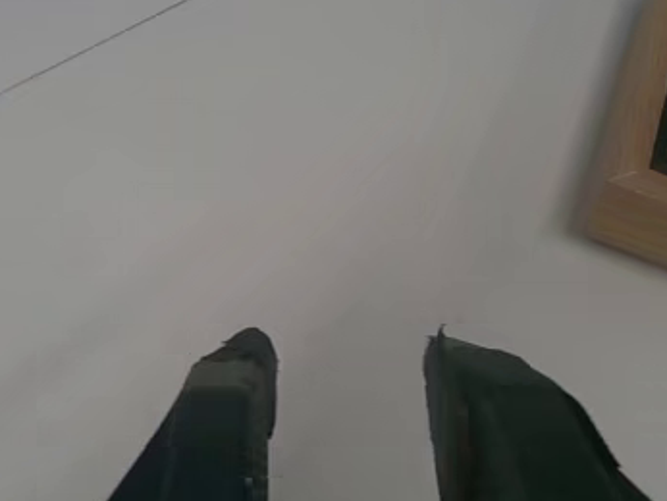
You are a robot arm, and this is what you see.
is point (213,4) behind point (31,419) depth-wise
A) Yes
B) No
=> A
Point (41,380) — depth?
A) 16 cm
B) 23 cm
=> A
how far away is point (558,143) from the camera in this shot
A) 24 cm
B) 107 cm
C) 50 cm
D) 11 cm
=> A
